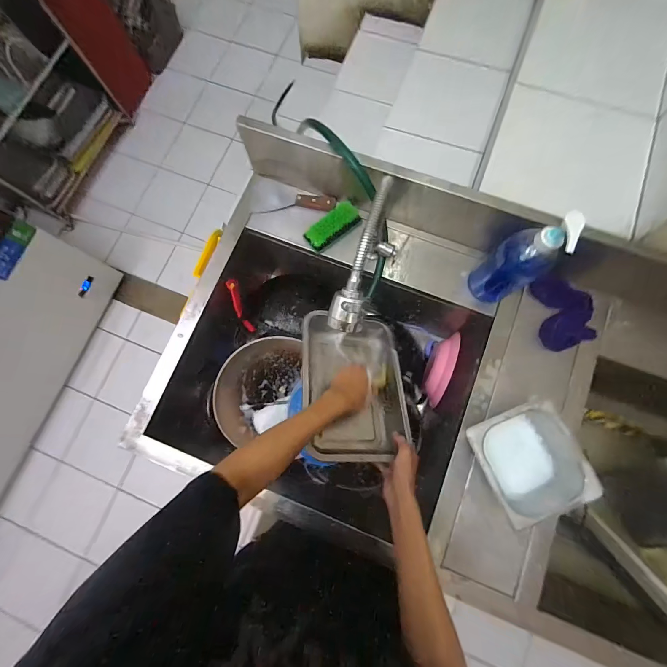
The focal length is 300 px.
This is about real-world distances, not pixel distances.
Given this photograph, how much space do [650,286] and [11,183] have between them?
2.283 meters

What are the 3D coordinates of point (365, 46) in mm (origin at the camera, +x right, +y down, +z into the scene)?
(119, -1056, 1123)

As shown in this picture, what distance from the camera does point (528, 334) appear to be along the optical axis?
25.82 inches

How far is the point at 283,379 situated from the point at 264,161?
52.8 cm

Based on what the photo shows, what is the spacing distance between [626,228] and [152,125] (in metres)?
2.052

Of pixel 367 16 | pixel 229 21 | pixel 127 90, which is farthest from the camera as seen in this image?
pixel 229 21

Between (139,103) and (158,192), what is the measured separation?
1.528 feet

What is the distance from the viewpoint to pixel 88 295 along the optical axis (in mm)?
1337

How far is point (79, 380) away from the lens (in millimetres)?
1389

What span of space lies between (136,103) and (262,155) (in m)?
1.469

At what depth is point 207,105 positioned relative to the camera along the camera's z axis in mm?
1692

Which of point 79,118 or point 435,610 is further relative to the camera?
point 79,118

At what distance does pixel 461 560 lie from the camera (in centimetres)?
57.0

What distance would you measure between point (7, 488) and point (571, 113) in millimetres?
2456

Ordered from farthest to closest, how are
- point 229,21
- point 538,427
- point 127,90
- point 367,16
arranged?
1. point 229,21
2. point 127,90
3. point 367,16
4. point 538,427

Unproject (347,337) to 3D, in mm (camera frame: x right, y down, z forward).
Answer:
(33, 9, 723)

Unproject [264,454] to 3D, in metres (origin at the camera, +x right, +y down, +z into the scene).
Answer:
(-0.096, 0.169, 0.426)

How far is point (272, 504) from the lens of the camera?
59.7 cm

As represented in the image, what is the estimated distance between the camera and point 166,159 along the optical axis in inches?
63.80

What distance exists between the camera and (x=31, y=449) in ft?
4.556

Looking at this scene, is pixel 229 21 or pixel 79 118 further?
pixel 229 21

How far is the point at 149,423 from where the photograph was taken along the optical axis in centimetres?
63.5

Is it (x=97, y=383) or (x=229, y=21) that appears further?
(x=229, y=21)
